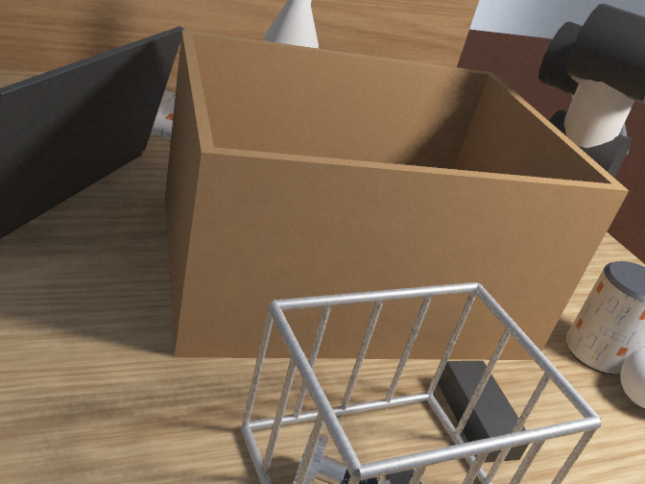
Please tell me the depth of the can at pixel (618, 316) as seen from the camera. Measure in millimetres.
The can at pixel (618, 316) sits about 714 mm away.
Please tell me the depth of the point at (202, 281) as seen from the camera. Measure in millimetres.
The point at (202, 281) sits about 582 mm away.
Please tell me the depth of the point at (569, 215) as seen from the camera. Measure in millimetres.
The point at (569, 215) sits about 633 mm away.
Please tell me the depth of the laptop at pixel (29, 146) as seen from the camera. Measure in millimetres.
The laptop at pixel (29, 146) sits about 660 mm away.
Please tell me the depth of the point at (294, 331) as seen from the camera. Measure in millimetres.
The point at (294, 331) sits about 642 mm away.
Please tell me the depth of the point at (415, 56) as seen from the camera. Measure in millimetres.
The point at (415, 56) sits about 1378 mm away.
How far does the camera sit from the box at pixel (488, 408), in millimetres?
It's 621 mm away.
